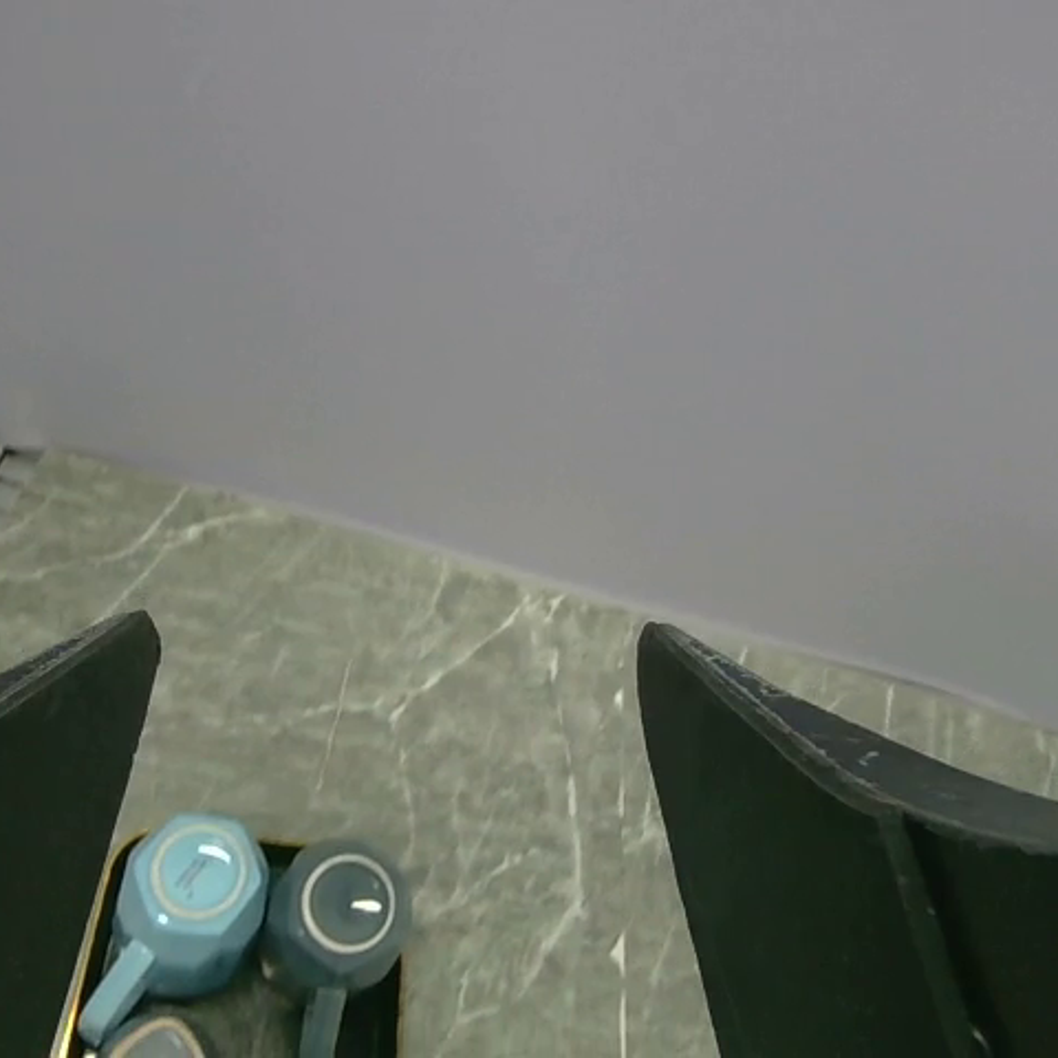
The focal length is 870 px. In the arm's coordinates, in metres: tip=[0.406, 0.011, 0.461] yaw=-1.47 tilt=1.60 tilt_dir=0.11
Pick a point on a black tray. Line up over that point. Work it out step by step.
Black tray: at (250, 1019)
Going straight down, the gripper lands: below the image
Error right in the image ≈ 0.031 m
Error up in the image ≈ 0.027 m
Image right, in the arm's axes = (cos(yaw), sin(yaw)) = (cos(-1.47), sin(-1.47)) = (0.101, -0.995)
Image up, in the arm's axes = (-sin(yaw), cos(yaw)) = (0.995, 0.101)
Move = error right × image right + error up × image up = 0.031 × (0.101, -0.995) + 0.027 × (0.995, 0.101) = (0.030, -0.028) m
New position = tip + move = (0.406, 0.011) + (0.030, -0.028) = (0.436, -0.017) m
Length of the move = √(0.030² + (-0.028)²) = 0.041 m
Lined up to begin with (within 0.02 m)? 0.041 ≥ 0.02, so no
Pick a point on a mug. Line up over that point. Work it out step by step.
Mug: at (192, 898)
Going straight down, the gripper lands: below the image
Error right in the image ≈ -0.017 m
Error up in the image ≈ 0.055 m
Image right, in the arm's axes = (cos(yaw), sin(yaw)) = (cos(-1.47), sin(-1.47)) = (0.101, -0.995)
Image up, in the arm's axes = (-sin(yaw), cos(yaw)) = (0.995, 0.101)
Move = error right × image right + error up × image up = -0.017 × (0.101, -0.995) + 0.055 × (0.995, 0.101) = (0.053, 0.022) m
New position = tip + move = (0.406, 0.011) + (0.053, 0.022) = (0.459, 0.033) m
Length of the move = √(0.053² + 0.022²) = 0.057 m
Lined up to begin with (within 0.02 m)? 0.057 ≥ 0.02, so no
